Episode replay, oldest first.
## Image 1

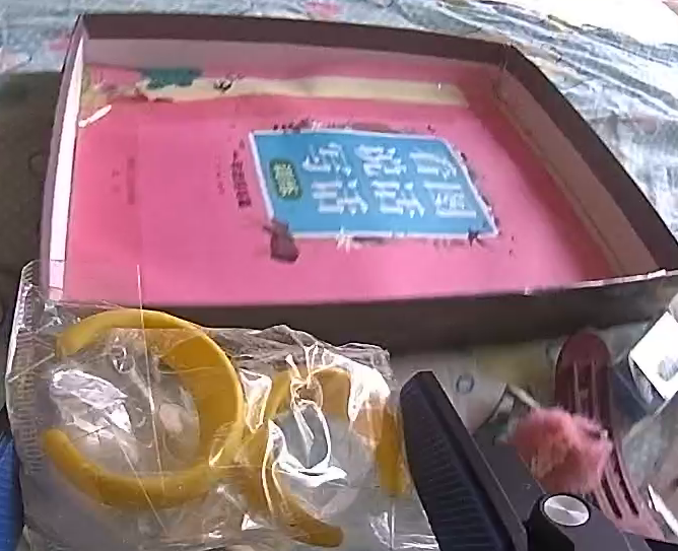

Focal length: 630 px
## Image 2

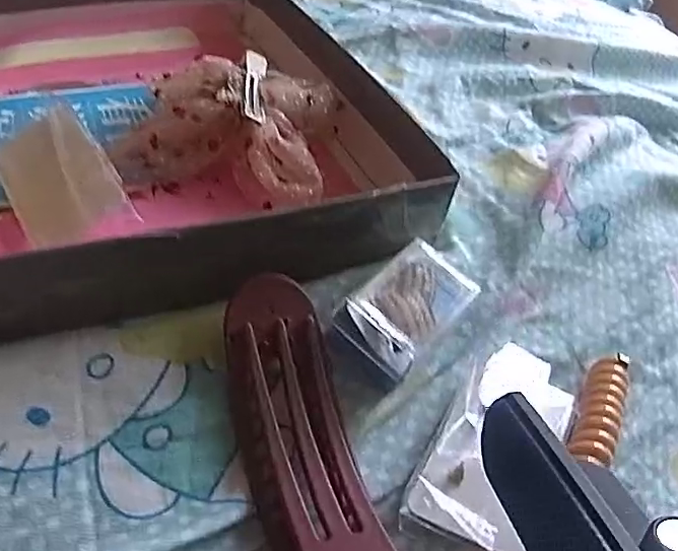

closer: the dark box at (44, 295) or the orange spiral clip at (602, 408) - The dark box.
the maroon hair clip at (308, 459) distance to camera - 0.17 meters.
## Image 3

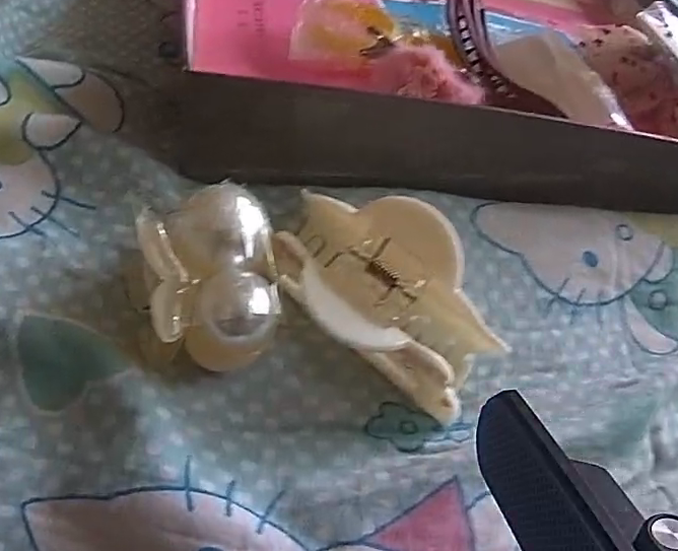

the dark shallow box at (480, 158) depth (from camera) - 0.20 meters.
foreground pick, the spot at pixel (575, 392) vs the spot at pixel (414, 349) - The spot at pixel (414, 349).
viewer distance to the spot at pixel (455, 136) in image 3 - 0.19 meters.
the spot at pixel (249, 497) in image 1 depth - 0.10 meters.
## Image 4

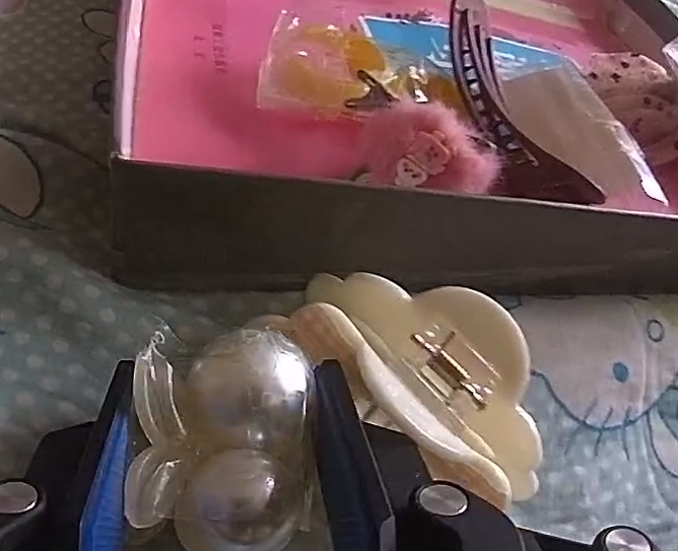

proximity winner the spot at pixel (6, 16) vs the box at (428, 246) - The box at (428, 246).
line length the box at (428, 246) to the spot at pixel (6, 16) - 0.17 meters.
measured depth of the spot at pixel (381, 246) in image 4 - 0.15 meters.
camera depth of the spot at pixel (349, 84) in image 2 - 0.29 meters.
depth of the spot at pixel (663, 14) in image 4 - 0.32 meters.
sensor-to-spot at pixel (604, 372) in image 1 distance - 0.26 meters.
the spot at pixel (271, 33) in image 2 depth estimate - 0.34 meters.
